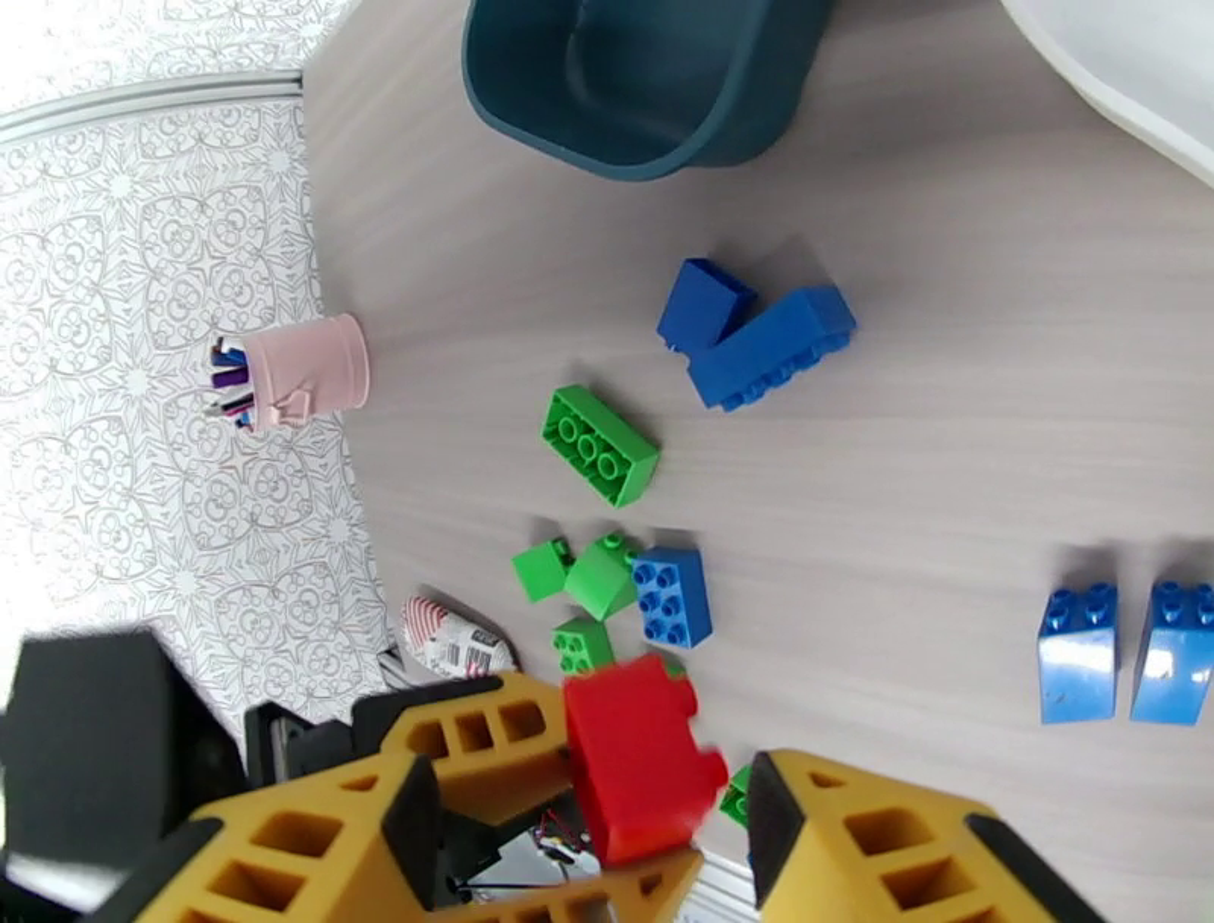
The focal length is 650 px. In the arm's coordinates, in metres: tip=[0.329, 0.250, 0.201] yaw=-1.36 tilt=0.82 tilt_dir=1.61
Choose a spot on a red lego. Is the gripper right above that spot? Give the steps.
Red lego: pixel (639, 761)
Where the gripper would land: (668, 749)
Offset right in the image ~ -0.004 m
Offset up in the image ~ -0.003 m
Image right, in the arm's axes = (cos(yaw), sin(yaw)) = (cos(-1.36), sin(-1.36)) = (0.209, -0.978)
Image up, in the arm's axes = (-sin(yaw), cos(yaw)) = (0.978, 0.209)
Move = offset right * image right + offset up * image up = -0.004 * (0.209, -0.978) + (-0.003) * (0.978, 0.209) = (-0.004, 0.003) m
Target = tip + move = (0.329, 0.250) + (-0.004, 0.003) = (0.325, 0.253) m
Length of the move = sqrt((-0.004)**2 + 0.003**2) = 0.005 m
Lined up (within 0.02 m)? 0.005 < 0.02, so yes
